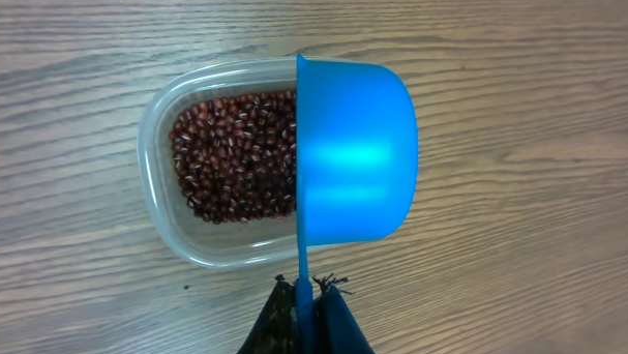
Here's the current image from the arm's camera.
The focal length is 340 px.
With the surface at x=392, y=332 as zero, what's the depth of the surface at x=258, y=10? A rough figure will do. About -9 centimeters.
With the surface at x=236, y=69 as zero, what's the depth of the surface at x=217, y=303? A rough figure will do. About 9 centimeters.
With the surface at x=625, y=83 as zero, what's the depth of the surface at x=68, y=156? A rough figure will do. About -17 centimeters.
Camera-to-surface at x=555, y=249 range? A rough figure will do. 40 centimeters.
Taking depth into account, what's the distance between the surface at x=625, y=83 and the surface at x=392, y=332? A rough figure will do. It comes to 40 centimeters.
